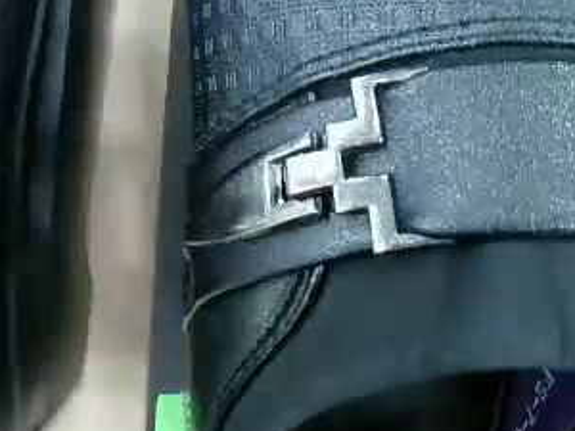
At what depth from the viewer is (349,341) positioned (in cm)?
8.5

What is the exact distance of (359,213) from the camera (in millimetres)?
84

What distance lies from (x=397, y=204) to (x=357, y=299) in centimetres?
1.3

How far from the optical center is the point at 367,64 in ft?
0.281

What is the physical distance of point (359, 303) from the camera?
0.277ft

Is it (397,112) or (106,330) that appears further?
(106,330)

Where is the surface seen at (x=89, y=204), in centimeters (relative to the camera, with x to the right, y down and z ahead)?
(-8.6, -0.5, 29.3)

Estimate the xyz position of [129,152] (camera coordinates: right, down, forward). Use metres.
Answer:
(-0.068, -0.028, 0.296)

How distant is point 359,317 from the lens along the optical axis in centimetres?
8.4

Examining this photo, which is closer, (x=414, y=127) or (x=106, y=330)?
(x=414, y=127)

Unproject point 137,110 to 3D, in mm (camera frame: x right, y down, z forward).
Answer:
(-65, -47, 296)

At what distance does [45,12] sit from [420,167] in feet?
0.512

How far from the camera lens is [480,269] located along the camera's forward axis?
0.081 m

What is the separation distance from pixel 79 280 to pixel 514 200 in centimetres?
23.8

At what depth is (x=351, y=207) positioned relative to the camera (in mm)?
84

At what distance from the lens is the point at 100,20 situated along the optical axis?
0.253m

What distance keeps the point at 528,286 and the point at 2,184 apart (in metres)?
0.139

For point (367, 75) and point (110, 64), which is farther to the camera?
point (110, 64)

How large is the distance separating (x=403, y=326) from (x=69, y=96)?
0.171m

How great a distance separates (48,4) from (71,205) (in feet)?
0.280

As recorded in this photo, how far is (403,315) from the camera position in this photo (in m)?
0.083
